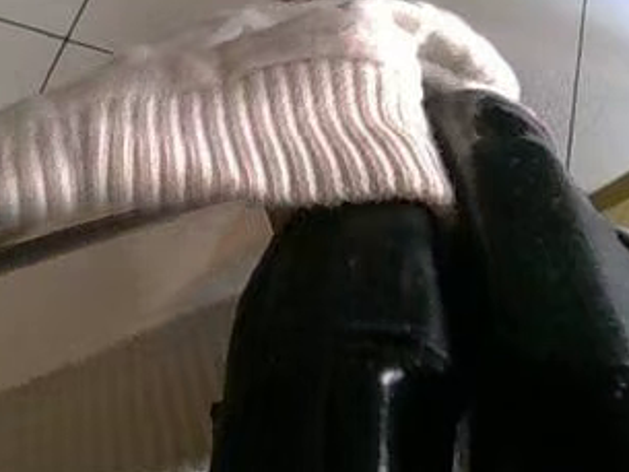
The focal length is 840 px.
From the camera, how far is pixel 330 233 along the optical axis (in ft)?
0.206

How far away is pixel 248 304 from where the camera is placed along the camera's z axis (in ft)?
0.208

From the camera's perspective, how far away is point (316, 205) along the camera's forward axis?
2.61 inches

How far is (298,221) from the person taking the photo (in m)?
0.066

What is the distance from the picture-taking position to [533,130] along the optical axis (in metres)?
0.075

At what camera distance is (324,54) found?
7.4cm

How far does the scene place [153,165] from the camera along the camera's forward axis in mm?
72

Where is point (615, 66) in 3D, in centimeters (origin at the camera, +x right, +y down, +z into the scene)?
(34.6, -19.5, 95.3)

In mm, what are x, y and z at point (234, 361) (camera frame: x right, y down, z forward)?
(-6, 10, 66)

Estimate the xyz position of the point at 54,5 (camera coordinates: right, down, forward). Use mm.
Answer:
(-279, -248, 861)

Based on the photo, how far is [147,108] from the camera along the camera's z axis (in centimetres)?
7.5

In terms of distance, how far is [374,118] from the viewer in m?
0.070
